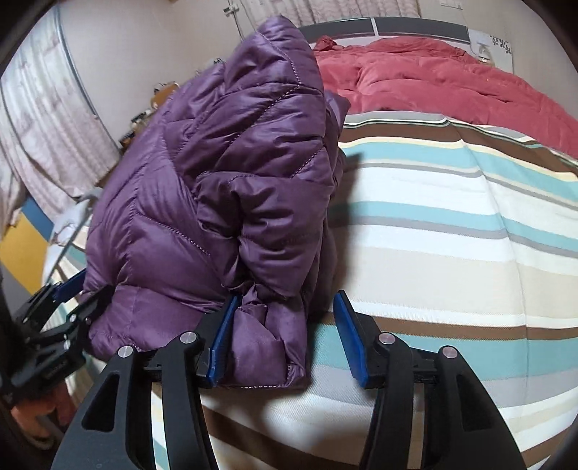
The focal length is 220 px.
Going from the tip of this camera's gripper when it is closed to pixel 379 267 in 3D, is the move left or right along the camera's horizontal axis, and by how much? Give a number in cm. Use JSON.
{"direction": "right", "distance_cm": 5.5}

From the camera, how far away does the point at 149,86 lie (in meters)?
1.490

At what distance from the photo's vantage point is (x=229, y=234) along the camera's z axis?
10.2 cm

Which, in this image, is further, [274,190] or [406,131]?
[406,131]

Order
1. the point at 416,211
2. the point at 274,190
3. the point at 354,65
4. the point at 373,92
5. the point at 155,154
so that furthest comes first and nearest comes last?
the point at 354,65 → the point at 373,92 → the point at 416,211 → the point at 155,154 → the point at 274,190

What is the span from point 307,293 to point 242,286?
3.3 cm

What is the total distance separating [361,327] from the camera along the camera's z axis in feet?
0.275

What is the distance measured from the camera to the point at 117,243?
0.118 m

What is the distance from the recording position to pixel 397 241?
0.139m

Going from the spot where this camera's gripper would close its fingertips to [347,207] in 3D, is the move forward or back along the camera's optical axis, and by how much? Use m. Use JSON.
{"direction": "forward", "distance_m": 0.044}

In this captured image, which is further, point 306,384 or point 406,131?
point 406,131

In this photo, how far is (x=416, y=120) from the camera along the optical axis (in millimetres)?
248

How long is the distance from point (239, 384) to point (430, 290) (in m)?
0.114

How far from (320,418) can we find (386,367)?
5.2 centimetres

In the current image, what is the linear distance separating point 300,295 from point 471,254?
0.118 metres

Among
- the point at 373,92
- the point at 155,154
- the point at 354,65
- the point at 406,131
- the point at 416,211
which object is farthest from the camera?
the point at 354,65

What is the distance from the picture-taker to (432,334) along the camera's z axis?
0.310 feet

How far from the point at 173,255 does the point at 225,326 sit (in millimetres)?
51

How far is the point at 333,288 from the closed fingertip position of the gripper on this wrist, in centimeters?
2.7

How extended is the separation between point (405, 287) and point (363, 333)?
0.055 m

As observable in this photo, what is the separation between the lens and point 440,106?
1.035ft

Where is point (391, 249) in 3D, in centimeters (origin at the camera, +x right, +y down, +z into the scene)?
(6.7, 0.4, 13.7)

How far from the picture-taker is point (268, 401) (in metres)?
0.096

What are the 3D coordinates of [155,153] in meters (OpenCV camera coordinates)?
(-0.093, -0.062, 0.126)

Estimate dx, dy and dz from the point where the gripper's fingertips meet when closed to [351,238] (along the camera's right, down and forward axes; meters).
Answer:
(0.042, -0.039, 0.023)

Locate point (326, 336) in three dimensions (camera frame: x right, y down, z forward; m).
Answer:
(0.020, 0.051, 0.113)
